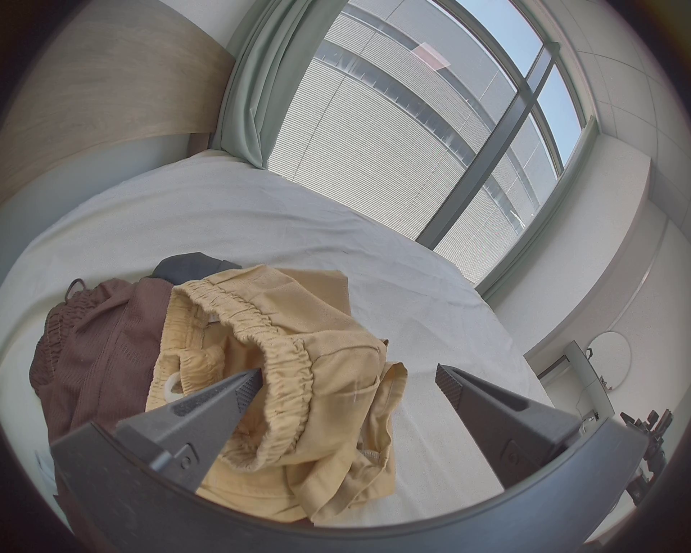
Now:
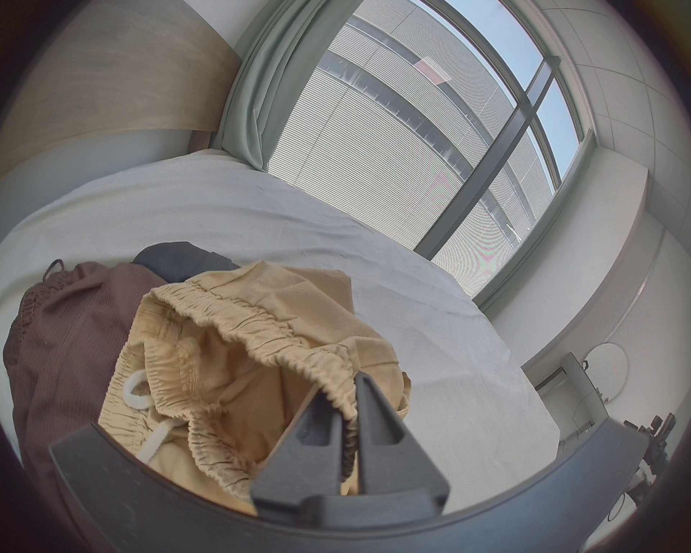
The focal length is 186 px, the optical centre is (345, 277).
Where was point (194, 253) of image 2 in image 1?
[207, 263]
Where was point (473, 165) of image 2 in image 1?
[475, 151]
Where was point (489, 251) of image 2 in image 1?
[493, 237]
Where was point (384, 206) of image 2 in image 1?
[386, 196]
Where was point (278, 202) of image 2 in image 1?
[280, 200]
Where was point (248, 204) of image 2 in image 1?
[251, 206]
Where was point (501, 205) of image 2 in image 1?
[505, 191]
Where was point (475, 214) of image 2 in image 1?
[478, 201]
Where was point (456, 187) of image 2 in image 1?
[458, 174]
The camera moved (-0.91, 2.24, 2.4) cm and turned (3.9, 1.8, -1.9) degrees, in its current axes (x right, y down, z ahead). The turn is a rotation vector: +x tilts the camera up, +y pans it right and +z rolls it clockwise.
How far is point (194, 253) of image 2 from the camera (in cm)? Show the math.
Same point in image 1: (207, 263)
Lens distortion: too large to triangulate
Estimated depth ≈ 18.7 cm
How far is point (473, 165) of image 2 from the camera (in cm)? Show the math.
Same point in image 1: (475, 151)
Lens distortion: too large to triangulate
Estimated depth ≈ 112.9 cm
